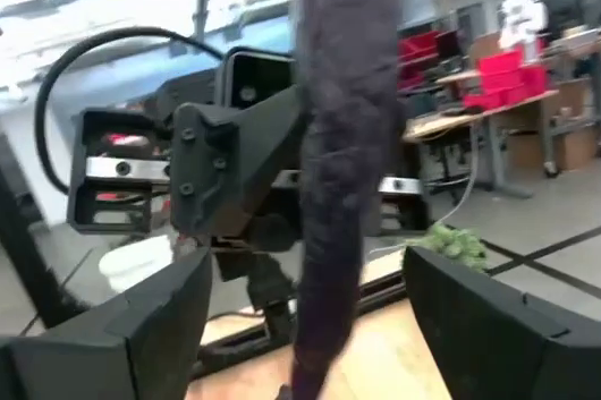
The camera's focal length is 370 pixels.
how much sideways and how much vertical for the gripper to target the eggplant at (344, 162)
0.9 centimeters to the right and 3.0 centimeters up to line up with the eggplant at (344, 162).
